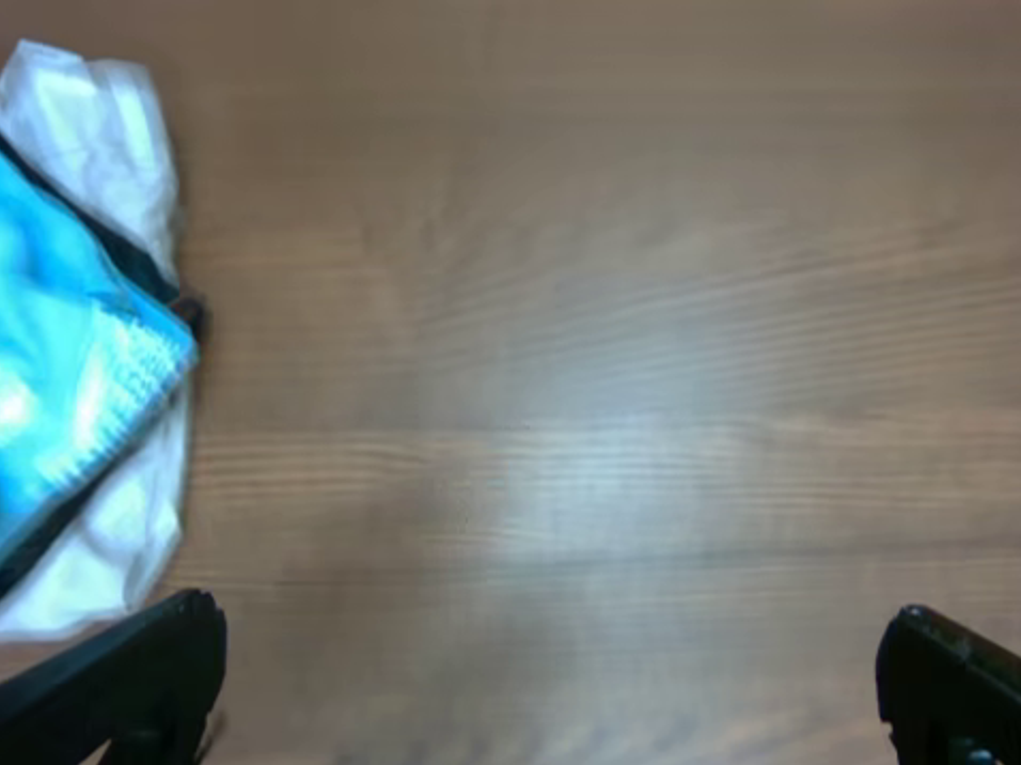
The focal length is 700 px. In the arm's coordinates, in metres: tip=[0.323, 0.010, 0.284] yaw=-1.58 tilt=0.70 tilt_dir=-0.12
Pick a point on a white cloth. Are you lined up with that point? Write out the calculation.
White cloth: pixel (97, 129)
Going straight down, the gripper lands at: (504, 576)
Offset right in the picture ≈ -0.210 m
Offset up in the picture ≈ 0.213 m
Picture right, in the arm's axes = (cos(yaw), sin(yaw)) = (cos(-1.58), sin(-1.58)) = (-0.009, -1.000)
Picture up, in the arm's axes = (-sin(yaw), cos(yaw)) = (1.000, -0.009)
Move = offset right × picture right + offset up × picture up = -0.210 × (-0.009, -1.000) + 0.213 × (1.000, -0.009) = (0.215, 0.208) m
Goal = tip + move = (0.323, 0.010) + (0.215, 0.208) = (0.538, 0.218) m
Distance to move = √(0.215² + 0.208²) = 0.299 m
Lined up (within 0.02 m)? 0.299 ≥ 0.02, so no
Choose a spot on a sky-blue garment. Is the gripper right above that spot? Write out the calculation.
Sky-blue garment: pixel (33, 364)
Going straight down, the gripper lands at: (504, 576)
Offset right in the picture ≈ -0.198 m
Offset up in the picture ≈ 0.084 m
Picture right, in the arm's axes = (cos(yaw), sin(yaw)) = (cos(-1.58), sin(-1.58)) = (-0.009, -1.000)
Picture up, in the arm's axes = (-sin(yaw), cos(yaw)) = (1.000, -0.009)
Move = offset right × picture right + offset up × picture up = -0.198 × (-0.009, -1.000) + 0.084 × (1.000, -0.009) = (0.086, 0.197) m
Goal = tip + move = (0.323, 0.010) + (0.086, 0.197) = (0.409, 0.207) m
Distance to move = √(0.086² + 0.197²) = 0.215 m
Lined up (within 0.02 m)? 0.215 ≥ 0.02, so no
